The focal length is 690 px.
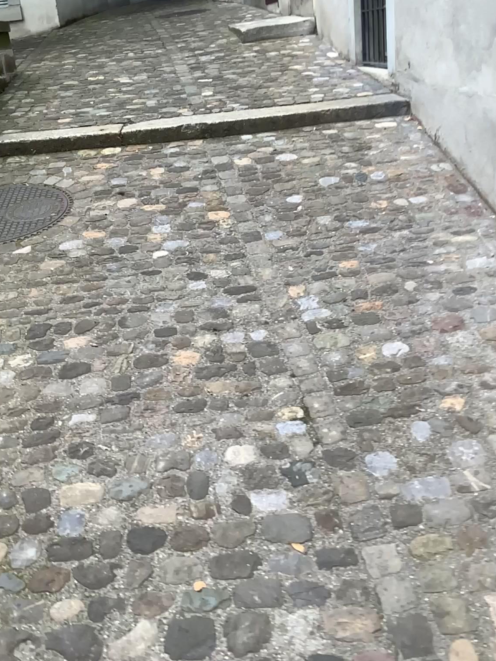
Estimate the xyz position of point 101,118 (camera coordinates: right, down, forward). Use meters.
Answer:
(-0.92, -1.33, 4.25)

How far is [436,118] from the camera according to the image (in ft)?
11.6

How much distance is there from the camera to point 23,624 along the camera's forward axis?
1.54 meters

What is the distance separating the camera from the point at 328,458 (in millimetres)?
1905

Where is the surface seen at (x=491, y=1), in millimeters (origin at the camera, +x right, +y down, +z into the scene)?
(930, -1260, 2607)

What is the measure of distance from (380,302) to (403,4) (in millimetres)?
2303

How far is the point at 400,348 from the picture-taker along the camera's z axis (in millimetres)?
2255

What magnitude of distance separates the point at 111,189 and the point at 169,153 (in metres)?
0.51

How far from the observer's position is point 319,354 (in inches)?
89.4

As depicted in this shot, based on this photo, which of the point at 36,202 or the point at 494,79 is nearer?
the point at 494,79

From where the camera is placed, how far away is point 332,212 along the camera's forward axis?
10.1ft

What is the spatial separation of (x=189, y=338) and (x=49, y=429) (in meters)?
0.58

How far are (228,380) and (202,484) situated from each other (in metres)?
0.43

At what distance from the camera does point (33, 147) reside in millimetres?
3987

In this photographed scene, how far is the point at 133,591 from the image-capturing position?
160cm

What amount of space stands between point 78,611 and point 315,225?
76.0 inches

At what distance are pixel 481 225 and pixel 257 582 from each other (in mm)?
1897

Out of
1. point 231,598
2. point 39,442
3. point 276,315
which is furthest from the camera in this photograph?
point 276,315

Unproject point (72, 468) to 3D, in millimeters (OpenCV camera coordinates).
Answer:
(-480, 376, 1895)

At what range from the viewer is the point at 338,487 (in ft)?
5.97

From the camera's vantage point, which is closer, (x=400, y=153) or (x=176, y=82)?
(x=400, y=153)

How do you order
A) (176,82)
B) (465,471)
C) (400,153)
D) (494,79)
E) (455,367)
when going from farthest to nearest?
(176,82) > (400,153) > (494,79) > (455,367) > (465,471)

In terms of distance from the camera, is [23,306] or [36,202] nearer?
[23,306]
